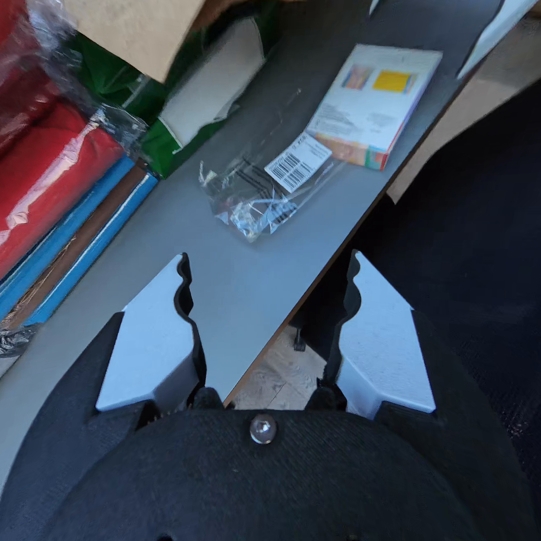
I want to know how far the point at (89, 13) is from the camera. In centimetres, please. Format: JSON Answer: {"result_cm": 14.5}
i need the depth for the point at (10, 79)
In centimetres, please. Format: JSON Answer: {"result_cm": 14.9}
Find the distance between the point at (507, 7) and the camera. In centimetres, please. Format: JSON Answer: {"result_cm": 15.6}
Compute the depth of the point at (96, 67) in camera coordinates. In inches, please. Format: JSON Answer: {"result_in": 8.0}
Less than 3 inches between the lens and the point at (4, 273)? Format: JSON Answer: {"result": false}
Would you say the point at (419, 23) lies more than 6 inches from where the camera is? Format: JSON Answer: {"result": true}
